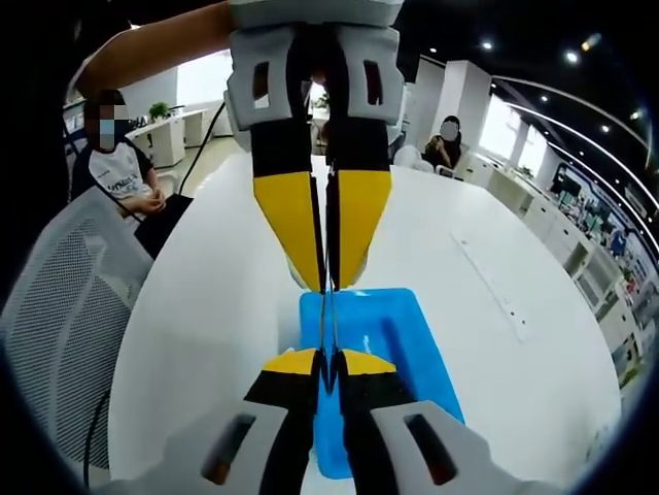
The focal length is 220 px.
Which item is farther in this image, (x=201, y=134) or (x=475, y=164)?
(x=201, y=134)

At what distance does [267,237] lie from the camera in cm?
34.4

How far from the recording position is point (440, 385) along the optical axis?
0.153 meters

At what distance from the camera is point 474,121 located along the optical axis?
120.93 inches

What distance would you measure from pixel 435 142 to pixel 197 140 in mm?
3898

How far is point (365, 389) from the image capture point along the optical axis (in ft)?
0.230

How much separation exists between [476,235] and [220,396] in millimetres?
596

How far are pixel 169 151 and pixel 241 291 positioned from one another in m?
3.476

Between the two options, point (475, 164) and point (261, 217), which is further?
point (475, 164)

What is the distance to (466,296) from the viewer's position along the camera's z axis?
305mm

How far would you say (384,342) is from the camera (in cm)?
22.8

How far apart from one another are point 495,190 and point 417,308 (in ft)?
10.108

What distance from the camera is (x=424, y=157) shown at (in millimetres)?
2035

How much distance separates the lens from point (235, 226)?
35.5 centimetres

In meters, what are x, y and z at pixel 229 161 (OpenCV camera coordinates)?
(-0.337, -0.297, 0.615)

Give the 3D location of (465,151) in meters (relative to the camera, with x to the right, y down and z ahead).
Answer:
(1.469, -1.108, 1.878)

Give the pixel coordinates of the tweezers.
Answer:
(327, 294)

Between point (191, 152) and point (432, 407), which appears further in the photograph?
point (191, 152)
